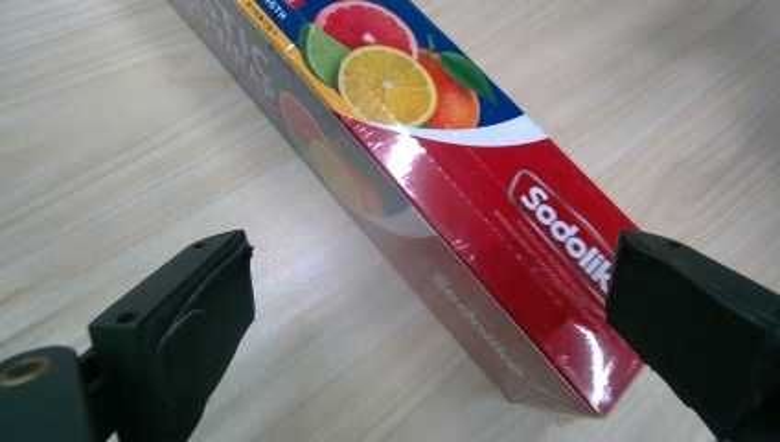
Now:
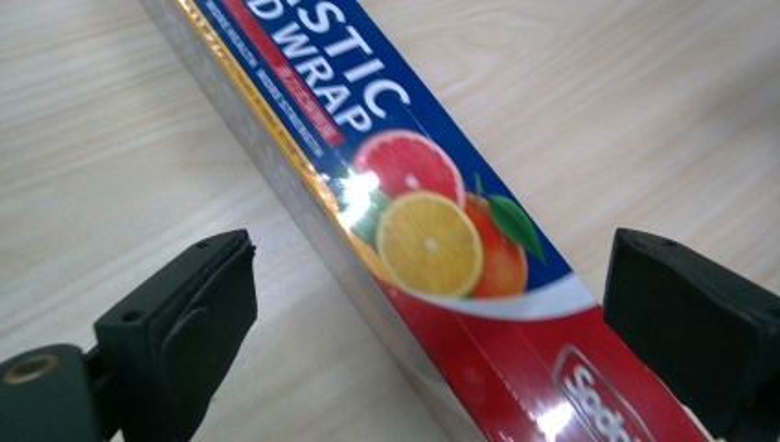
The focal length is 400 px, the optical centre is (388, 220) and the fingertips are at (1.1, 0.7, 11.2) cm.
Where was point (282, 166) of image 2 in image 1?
[253, 43]
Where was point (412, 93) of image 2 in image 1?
out of view
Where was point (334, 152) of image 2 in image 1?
[295, 13]
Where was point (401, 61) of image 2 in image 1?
out of view
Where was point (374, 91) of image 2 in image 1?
out of view
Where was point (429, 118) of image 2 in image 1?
out of view
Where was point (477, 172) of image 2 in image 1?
[430, 35]
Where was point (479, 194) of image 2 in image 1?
[431, 50]
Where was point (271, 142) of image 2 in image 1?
[241, 18]
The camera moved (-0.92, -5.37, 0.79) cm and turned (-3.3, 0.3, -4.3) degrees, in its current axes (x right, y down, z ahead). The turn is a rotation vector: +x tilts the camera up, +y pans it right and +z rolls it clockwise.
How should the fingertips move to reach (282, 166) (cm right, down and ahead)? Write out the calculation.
In image 1: (253, 43)
Lens distortion: small
With the camera's turn undone = (253, 43) rotated by (3.3, -0.3, 4.3) degrees = (262, 4)
Disparity in y = 4 - 166 = -162 px
Pixels from centre = 4 - 220 = -216 px
Depth = (focal length × move down - pixels from centre × move ahead) / disparity = (400 × (-5.37) - (-216) × 0.79) / (-162) = (-2148 - (-170.64)) / (-162) = -1977.36 / (-162) = 12.2 cm
Right of the camera = (x - centre x) × depth / focal length = (282 - 388) × 12.2 / 400 = -3.2 cm
Down from the camera = (y - centre y) × depth / focal length = (166 - 220) × 12.2 / 400 = -1.6 cm
From the fingertips = (right, down, depth) - fingertips = (-3.2, -1.6, 12.2) - (1.1, 0.7, 11.2) = (-4.3, -2.3, 1.0) cm
Would closing now pinch that exact spot? no
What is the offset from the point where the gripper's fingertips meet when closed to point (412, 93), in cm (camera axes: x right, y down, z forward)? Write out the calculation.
In image 1: out of view, so can't triangulate
Depth by eye ≈ 12.3 cm
Right of the camera = (x - centre x) × depth / focal length = (412 - 388) × 12.3 / 400 = 0.7 cm
Down from the camera = (y - centre y) × depth / focal length = (93 - 220) × 12.3 / 400 = -3.9 cm
From the fingertips = (right, down, depth) - fingertips = (0.7, -3.9, 12.3) - (1.1, 0.7, 11.2) = (-0.4, -4.6, 1.1) cm
Would closing now pinch that exact spot? no
